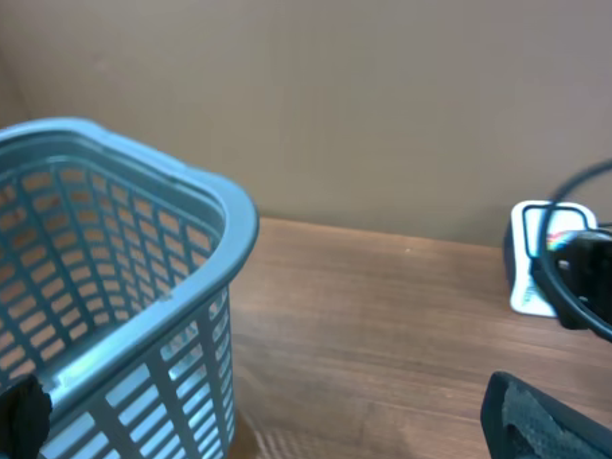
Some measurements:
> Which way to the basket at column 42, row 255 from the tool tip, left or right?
From what I can see, left.
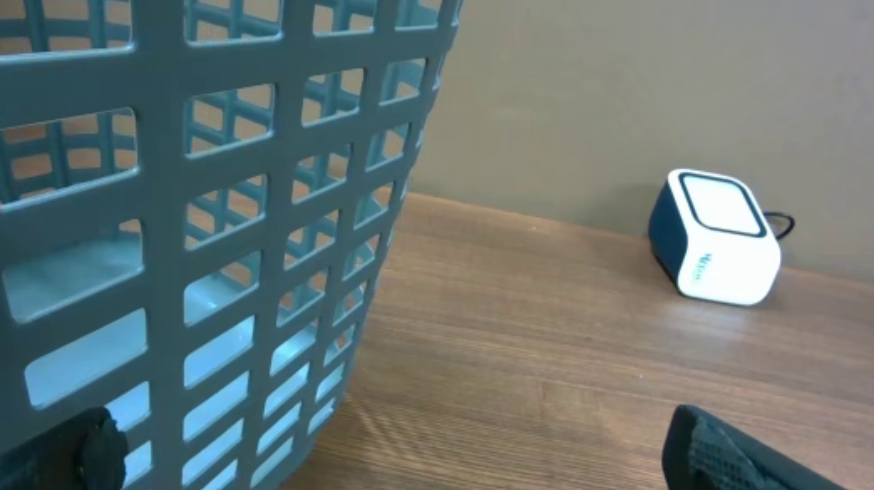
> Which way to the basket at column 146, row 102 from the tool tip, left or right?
From what I can see, left.
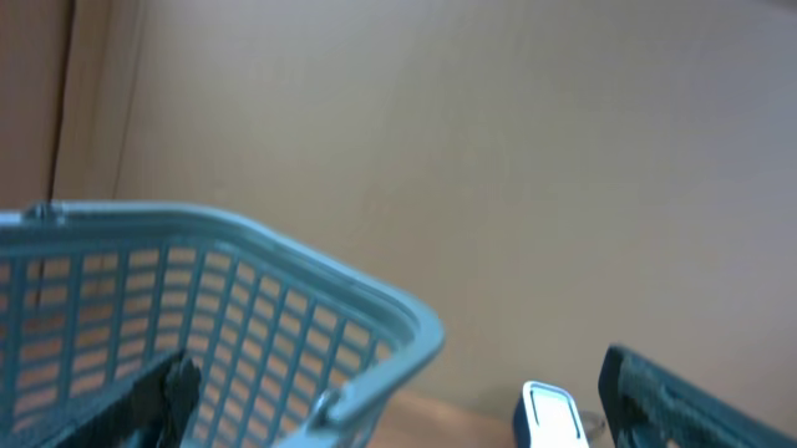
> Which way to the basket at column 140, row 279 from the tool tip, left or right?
From what I can see, left.
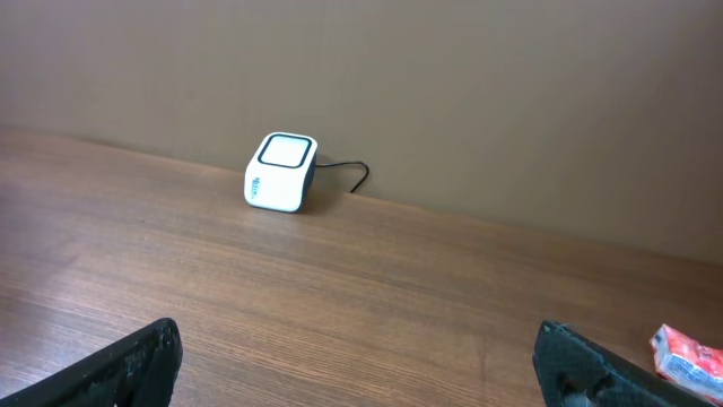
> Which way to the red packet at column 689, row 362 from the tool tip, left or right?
From what I can see, right.
